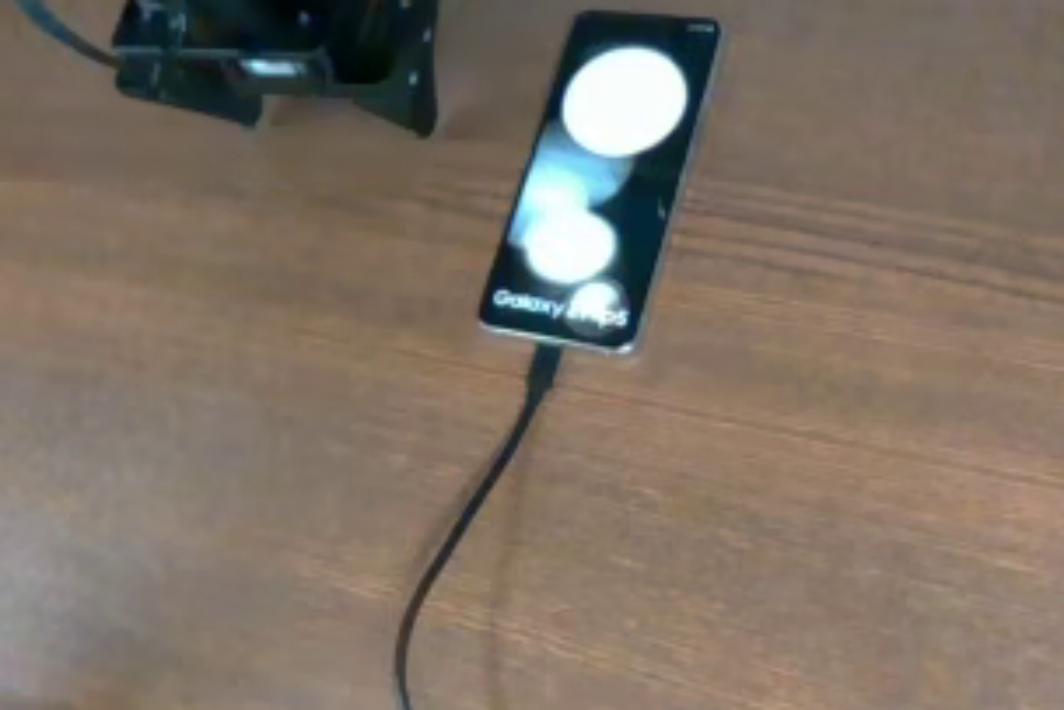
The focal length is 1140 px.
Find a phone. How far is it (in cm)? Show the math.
Location: (624, 117)
Opposite edges: (535, 155), (676, 197)
Size in pixels = sqrt((676 - 535)^2 + (197 - 155)^2) = 147 px
Actual size: about 6.8 cm
Depth = focal length * actual size / size in pixels = 1140 * 6.8 / 147 = 52.7 cm
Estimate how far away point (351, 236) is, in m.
0.530
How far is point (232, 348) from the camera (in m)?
0.524
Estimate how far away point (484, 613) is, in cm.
44.3
